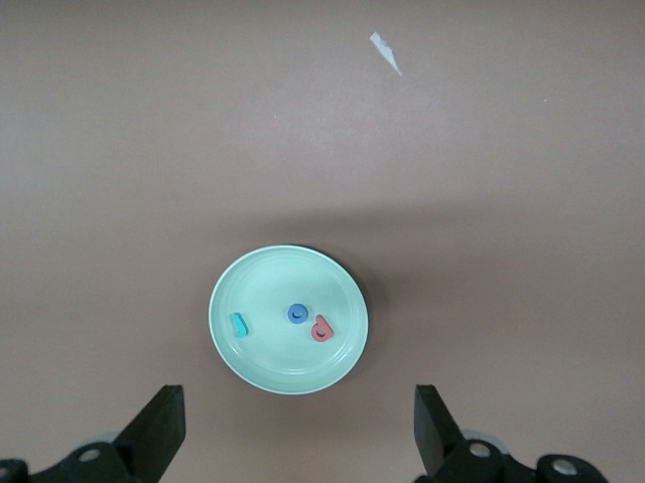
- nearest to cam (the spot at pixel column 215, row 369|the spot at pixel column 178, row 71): spot at pixel column 178, row 71
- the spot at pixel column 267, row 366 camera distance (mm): 516
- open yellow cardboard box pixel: Not found.
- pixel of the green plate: column 243, row 367
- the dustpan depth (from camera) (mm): Can't see any dustpan.
